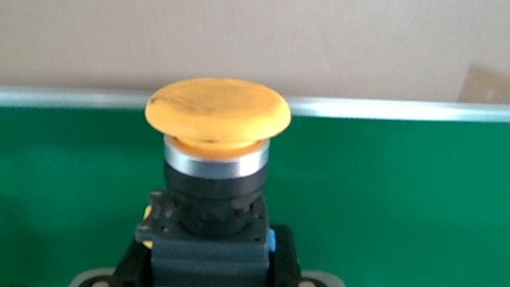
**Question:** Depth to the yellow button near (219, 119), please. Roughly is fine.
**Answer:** About 11 centimetres from the camera.

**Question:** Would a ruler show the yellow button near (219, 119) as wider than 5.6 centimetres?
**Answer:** No

